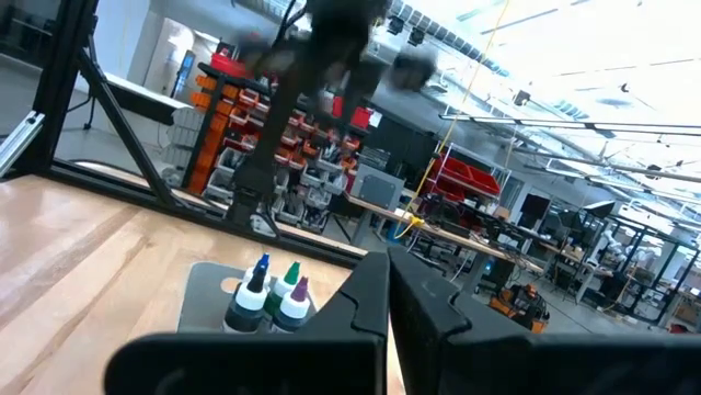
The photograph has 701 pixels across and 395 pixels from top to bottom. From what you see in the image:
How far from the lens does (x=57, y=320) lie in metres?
0.338

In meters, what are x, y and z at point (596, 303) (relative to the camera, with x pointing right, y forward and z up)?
(3.321, 4.757, -1.401)

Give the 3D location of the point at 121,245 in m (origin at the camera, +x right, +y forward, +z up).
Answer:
(-0.339, 0.513, -0.066)

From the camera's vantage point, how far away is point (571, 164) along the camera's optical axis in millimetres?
5129

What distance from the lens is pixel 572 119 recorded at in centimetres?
499.2

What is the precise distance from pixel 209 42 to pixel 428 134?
2871 mm

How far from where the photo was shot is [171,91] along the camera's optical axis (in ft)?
13.465

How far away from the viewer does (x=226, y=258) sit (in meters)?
0.613

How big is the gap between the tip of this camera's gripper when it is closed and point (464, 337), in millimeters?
54

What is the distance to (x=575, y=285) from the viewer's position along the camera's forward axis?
4731mm

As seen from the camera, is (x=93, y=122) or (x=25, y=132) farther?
(x=93, y=122)

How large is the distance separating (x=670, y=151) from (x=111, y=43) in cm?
728.8

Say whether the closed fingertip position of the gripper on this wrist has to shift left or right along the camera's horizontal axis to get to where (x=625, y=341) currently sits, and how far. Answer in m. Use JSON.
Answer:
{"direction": "right", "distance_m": 0.017}

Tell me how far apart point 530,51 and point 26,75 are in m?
5.870

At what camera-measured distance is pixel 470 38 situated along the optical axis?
4508 millimetres

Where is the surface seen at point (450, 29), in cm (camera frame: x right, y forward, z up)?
(125.9, 449.0, 218.4)

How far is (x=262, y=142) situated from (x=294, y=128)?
5.575 feet

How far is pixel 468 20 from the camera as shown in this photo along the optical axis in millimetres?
4409

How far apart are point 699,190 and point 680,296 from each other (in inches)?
59.55

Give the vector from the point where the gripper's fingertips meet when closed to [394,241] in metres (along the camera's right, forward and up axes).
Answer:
(0.460, 3.797, -0.441)

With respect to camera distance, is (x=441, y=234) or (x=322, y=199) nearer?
(x=322, y=199)

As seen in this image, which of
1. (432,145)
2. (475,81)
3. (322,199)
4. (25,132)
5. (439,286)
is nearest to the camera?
(439,286)

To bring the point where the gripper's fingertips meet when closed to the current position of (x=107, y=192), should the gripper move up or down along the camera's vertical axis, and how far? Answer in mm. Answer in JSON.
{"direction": "up", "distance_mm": 33}

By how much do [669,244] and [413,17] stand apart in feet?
14.703

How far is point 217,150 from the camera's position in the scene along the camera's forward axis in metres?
2.509

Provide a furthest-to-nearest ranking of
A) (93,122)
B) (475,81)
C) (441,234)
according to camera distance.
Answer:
(475,81) → (93,122) → (441,234)

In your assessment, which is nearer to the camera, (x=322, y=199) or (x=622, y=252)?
(x=322, y=199)
